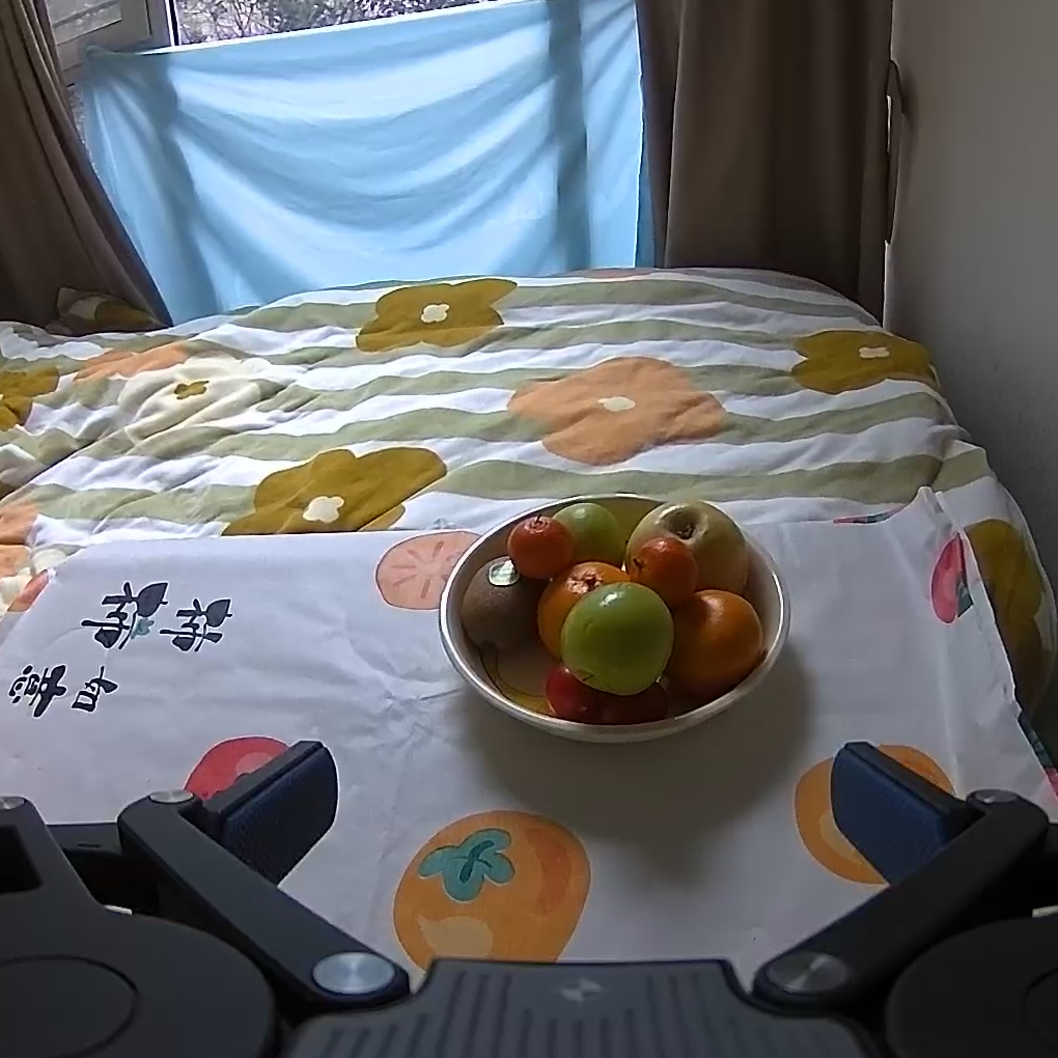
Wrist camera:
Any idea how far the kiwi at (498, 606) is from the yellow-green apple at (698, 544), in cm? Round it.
12 centimetres.
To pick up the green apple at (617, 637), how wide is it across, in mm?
54 millimetres.
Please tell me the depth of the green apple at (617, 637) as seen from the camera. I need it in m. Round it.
0.37 metres.
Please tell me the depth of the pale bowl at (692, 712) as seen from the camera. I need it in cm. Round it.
37 centimetres.
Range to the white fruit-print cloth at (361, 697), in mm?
434 millimetres.
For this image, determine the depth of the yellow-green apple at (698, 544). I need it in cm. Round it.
43 centimetres.
